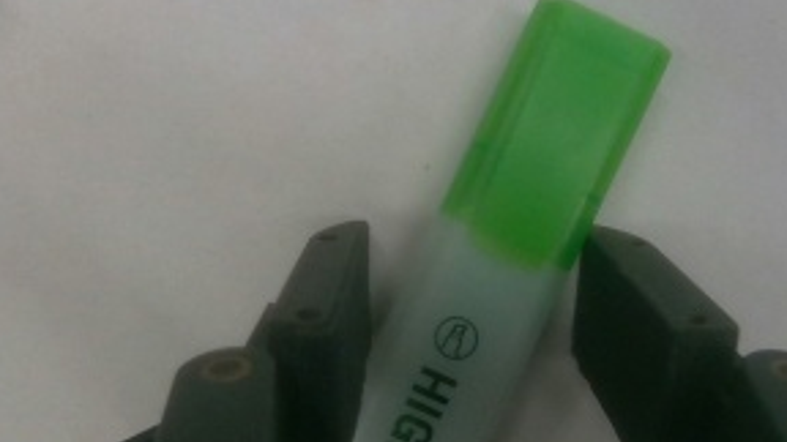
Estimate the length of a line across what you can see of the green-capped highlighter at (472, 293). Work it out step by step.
Real span ≈ 2.2 cm
Endpoints: (422, 269), (543, 327)
Span in the image = √((543 - 422)² + (327 - 269)²) = 134 px
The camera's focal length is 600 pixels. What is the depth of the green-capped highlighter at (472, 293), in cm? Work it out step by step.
Depth = focal length × real span / span in the image = 600 × 2.2 / 134 = 9.9 cm
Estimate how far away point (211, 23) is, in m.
0.11
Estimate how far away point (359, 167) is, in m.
0.11
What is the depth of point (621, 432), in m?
0.08
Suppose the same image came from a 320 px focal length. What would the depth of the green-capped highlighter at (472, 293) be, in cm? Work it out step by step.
Depth = focal length × real span / span in the image = 320 × 2.2 / 134 = 5.3 cm
